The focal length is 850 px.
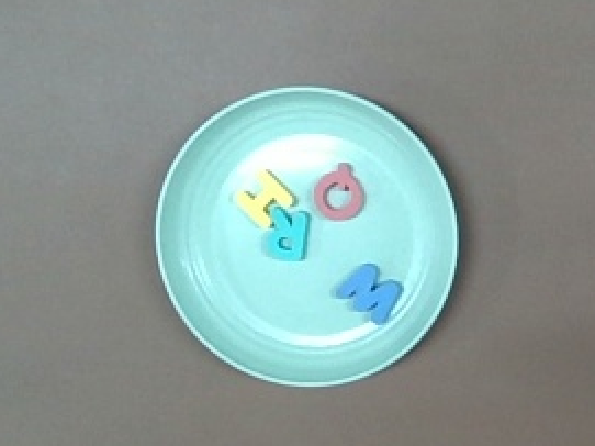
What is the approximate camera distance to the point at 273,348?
59.7cm

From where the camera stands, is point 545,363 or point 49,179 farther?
point 49,179

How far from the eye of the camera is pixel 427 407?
1.960 ft

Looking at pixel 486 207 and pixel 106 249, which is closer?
pixel 486 207

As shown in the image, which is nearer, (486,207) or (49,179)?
(486,207)

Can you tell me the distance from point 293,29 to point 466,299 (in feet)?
0.714

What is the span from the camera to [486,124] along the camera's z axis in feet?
1.869

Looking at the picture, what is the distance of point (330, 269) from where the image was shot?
1.937 feet

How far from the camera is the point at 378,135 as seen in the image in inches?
22.38

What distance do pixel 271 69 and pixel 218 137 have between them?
0.058 meters

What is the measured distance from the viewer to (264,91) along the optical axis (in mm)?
594

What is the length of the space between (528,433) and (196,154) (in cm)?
30.0

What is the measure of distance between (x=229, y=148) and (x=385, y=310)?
0.151 meters

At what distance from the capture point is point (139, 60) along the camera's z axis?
60.6 centimetres

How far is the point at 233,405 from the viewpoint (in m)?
0.621

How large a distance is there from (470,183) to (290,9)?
167 millimetres

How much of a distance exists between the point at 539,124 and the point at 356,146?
0.408ft

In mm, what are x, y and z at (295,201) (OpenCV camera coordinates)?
(0, -15, 589)

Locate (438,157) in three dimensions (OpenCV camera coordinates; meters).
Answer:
(0.096, -0.045, 0.578)

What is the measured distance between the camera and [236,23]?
23.30 inches

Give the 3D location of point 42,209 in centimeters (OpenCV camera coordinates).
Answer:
(-17.2, -0.8, 62.9)
